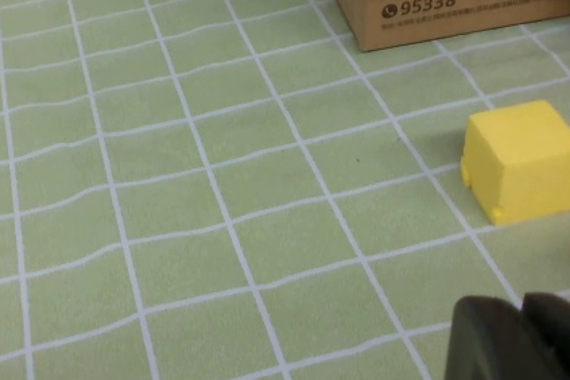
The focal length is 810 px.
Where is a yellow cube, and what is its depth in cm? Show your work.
Pixel: (524, 158)
Opposite edges: (512, 107), (534, 217)
Span in the image = √((534 - 512)² + (217 - 107)²) = 112 px
Physical span ≈ 5.0 cm
Distance from the camera = focal length × physical span / span in the image = 810 × 5.0 / 112 = 36.2 cm
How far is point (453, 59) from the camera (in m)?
0.464
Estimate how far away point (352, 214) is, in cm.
38.2
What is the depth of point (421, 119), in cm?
42.9
